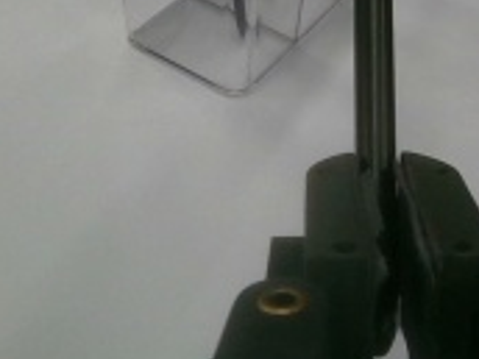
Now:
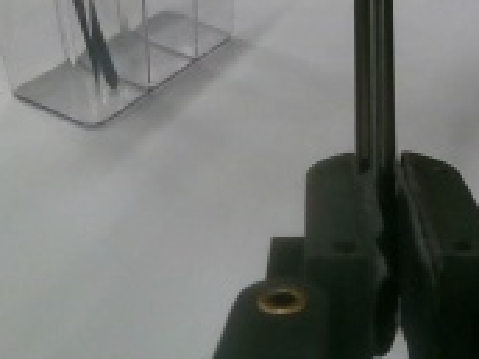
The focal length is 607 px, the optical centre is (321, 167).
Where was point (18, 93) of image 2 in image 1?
[136, 39]
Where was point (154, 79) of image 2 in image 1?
[302, 27]
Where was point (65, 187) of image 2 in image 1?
[217, 183]
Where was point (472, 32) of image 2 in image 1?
out of view
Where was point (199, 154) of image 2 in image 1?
hidden
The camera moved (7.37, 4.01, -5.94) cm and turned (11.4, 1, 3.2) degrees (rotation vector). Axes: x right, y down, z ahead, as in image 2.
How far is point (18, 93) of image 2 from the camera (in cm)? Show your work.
In image 1: (136, 39)
Lens distortion: small
Without the rotation = (136, 39) rotated by (-11.4, -1, -3.2) degrees = (125, 172)
Parallax in x = 125 - 18 = 107 px
Pixels from centre = 125 - 321 = -196 px
Depth = (focal length * move right - pixels from centre * move ahead) / parallax = (607 * 7.37 - (-196) * (-5.94)) / 107 = (4473.59 - 1164.24) / 107 = 3309.35 / 107 = 30.9 cm
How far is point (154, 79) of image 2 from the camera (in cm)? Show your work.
In image 1: (302, 27)
Lens distortion: small
Without the rotation = (302, 27) rotated by (-11.4, -1, -3.2) degrees = (288, 152)
Parallax in x = 288 - 154 = 134 px
Pixels from centre = 288 - 321 = -33 px
Depth = (focal length * move right - pixels from centre * move ahead) / parallax = (607 * 7.37 - (-33) * (-5.94)) / 134 = (4473.59 - 196.02) / 134 = 4277.57 / 134 = 31.9 cm
